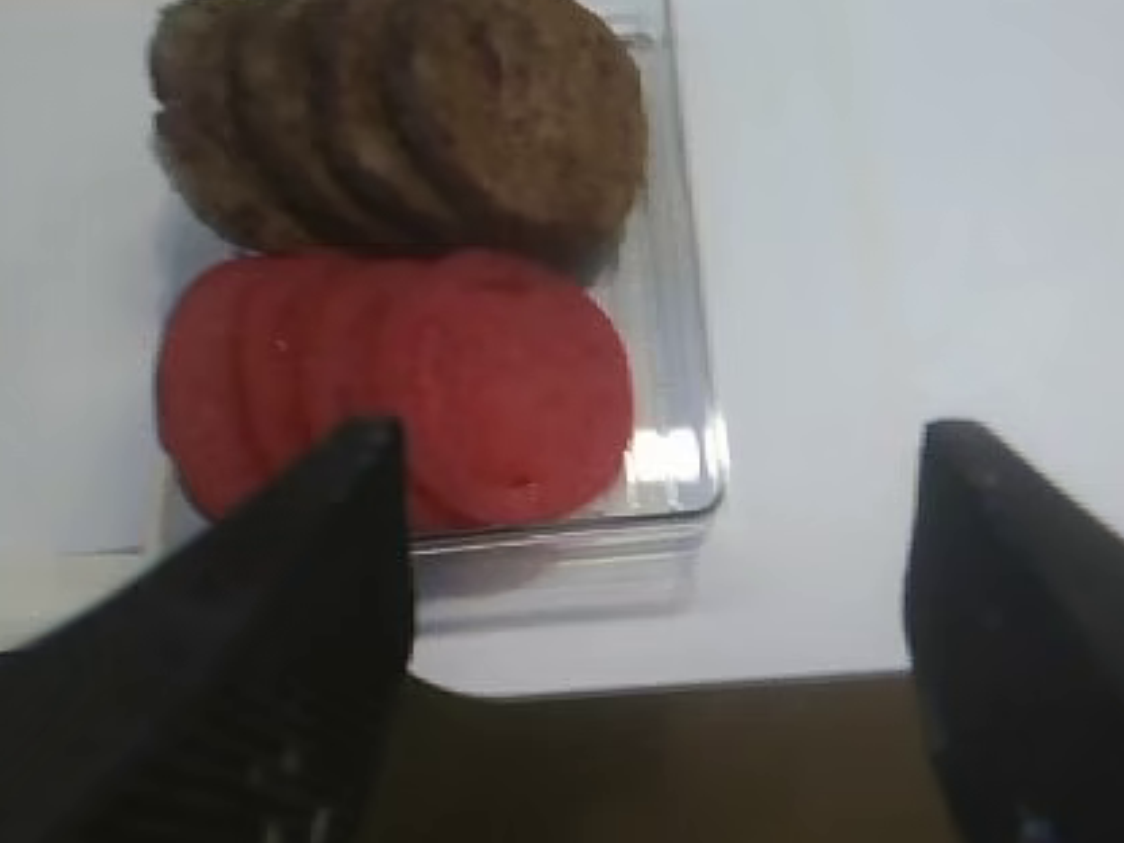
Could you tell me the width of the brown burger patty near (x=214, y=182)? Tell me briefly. 1.9 cm or so.
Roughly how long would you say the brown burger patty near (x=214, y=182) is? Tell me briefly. I make the brown burger patty near (x=214, y=182) about 4.8 cm.
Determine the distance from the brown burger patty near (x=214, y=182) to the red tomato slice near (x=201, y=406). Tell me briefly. Approximately 6.2 cm.
